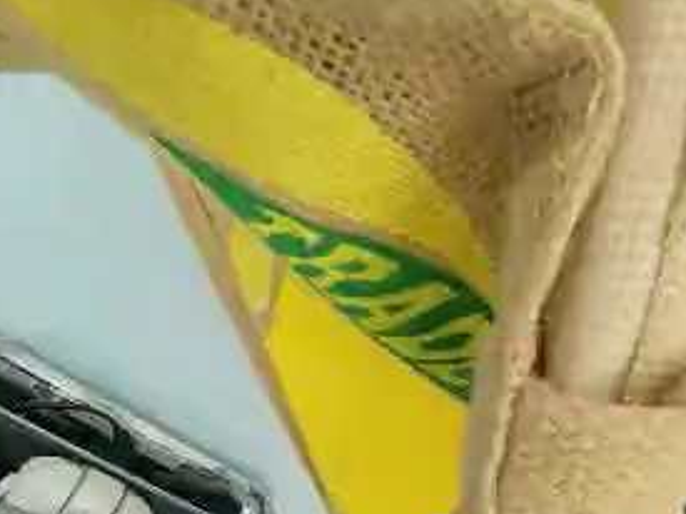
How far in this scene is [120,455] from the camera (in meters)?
1.066

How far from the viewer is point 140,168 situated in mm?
1150

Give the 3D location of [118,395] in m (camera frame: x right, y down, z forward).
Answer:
(-0.384, 0.249, 1.158)

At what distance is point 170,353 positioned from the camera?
1.171 metres

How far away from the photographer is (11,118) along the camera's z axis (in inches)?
43.88

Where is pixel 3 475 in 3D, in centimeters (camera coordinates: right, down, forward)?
(-41.5, 27.8, 83.5)

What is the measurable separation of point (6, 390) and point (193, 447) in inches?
11.07

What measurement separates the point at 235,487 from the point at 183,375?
0.732 ft

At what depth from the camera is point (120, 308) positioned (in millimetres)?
1153

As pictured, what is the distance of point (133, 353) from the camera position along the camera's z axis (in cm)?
116.1

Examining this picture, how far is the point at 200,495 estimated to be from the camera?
1.088 m

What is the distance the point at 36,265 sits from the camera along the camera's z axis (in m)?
1.134

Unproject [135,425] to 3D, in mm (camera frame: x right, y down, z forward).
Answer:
(-351, 295, 1121)

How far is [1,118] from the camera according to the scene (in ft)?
3.649
